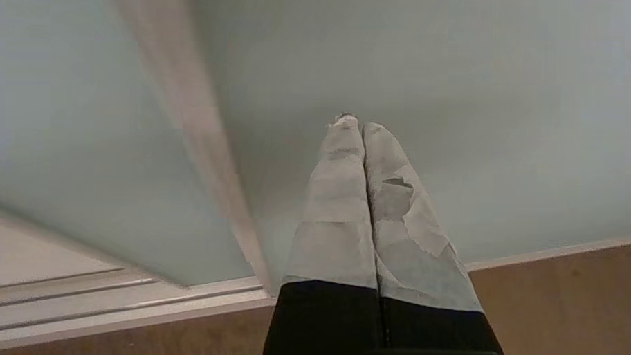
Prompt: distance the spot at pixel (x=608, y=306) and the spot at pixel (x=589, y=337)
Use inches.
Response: 3.8

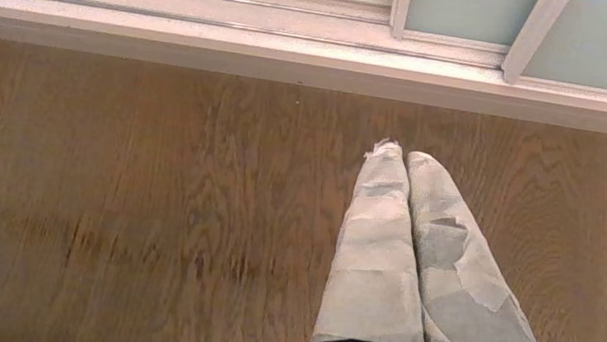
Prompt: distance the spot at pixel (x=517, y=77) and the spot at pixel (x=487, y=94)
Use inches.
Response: 2.4

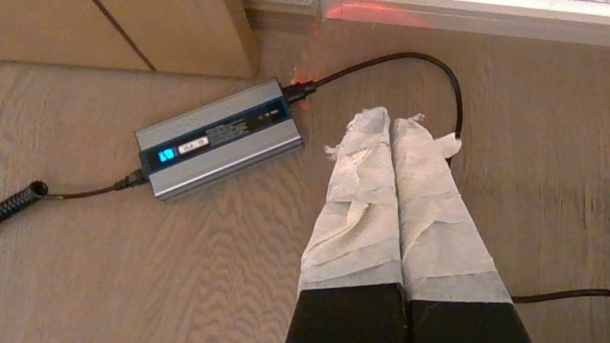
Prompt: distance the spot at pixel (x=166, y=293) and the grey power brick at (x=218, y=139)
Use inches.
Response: 9.4

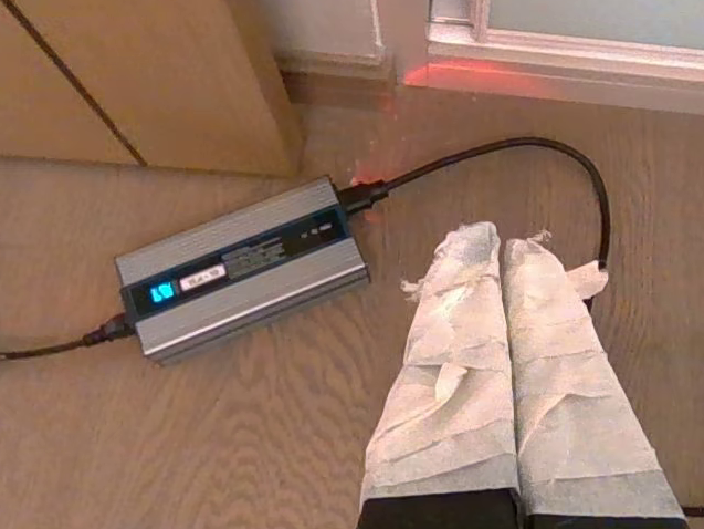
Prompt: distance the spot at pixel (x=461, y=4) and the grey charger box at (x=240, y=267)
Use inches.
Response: 14.5

